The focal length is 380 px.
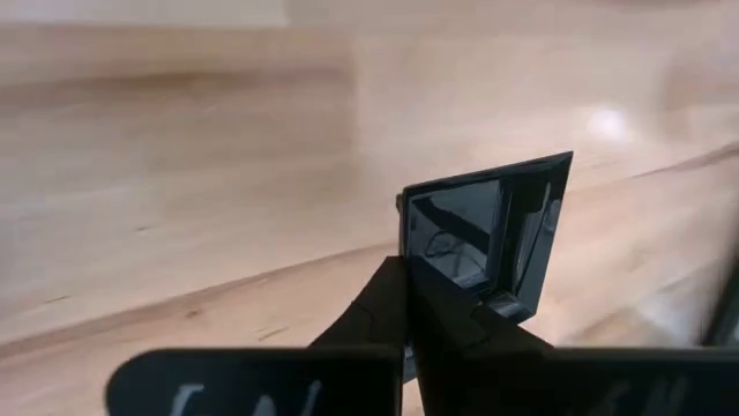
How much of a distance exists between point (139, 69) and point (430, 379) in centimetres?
11.8

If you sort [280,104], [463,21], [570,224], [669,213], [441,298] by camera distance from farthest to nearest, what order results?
[669,213]
[570,224]
[463,21]
[280,104]
[441,298]

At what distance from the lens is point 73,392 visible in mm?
133

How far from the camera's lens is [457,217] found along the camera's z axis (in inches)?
4.53

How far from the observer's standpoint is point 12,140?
0.103 m

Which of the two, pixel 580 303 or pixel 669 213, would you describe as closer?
pixel 580 303

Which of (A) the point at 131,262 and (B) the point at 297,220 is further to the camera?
(B) the point at 297,220

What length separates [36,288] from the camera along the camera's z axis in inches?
4.61

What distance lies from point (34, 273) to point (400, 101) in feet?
0.465

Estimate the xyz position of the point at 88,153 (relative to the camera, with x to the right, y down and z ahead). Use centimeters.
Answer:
(-8.6, -1.8, 11.2)

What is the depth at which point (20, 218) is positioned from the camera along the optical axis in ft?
0.359

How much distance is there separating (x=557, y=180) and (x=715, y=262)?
0.467m

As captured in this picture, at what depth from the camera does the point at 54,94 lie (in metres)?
0.104

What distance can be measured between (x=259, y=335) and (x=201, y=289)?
0.116 ft

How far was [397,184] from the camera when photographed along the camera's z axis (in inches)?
6.81

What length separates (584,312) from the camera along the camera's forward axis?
0.313 meters

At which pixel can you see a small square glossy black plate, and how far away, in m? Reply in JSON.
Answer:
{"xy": [491, 242], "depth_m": 0.123}

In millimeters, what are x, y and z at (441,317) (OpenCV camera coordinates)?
(13, 20, 70)
